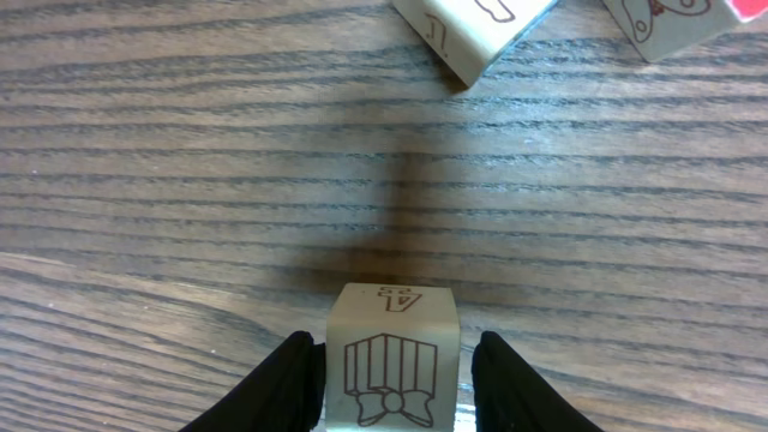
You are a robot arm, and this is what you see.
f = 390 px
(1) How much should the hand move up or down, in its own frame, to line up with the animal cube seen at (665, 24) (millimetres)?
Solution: The TCP, moving up or down in the end effector's frame to center on the animal cube seen at (665, 24), needs to go 73 mm up.
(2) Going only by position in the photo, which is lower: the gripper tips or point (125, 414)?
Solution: Point (125, 414) is lower in the photo.
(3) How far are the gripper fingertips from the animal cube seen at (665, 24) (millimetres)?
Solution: About 101 mm from the animal cube seen at (665, 24).
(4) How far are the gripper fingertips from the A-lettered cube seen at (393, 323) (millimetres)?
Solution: About 14 mm from the A-lettered cube seen at (393, 323).
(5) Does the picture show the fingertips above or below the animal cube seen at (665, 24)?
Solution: The fingertips appear below the animal cube seen at (665, 24) in the picture.
